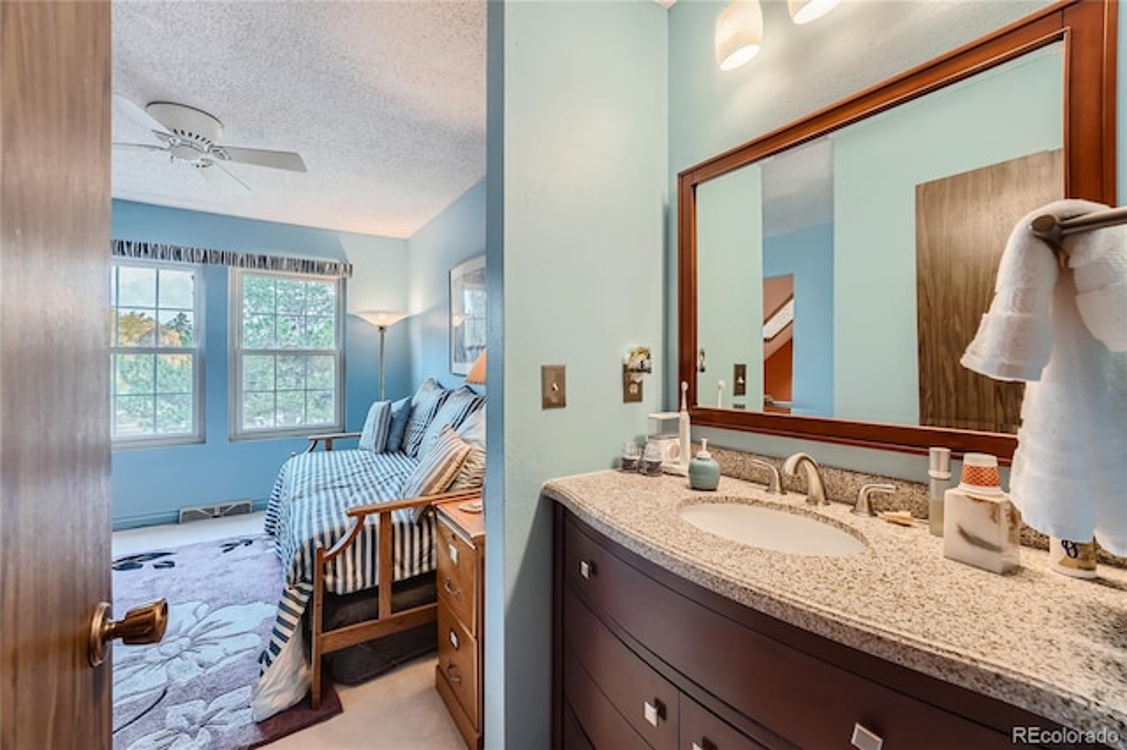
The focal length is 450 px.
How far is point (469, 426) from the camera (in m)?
2.531
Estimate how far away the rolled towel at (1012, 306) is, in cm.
59.2
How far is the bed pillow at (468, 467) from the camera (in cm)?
205.9
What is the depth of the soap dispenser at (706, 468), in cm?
122.2
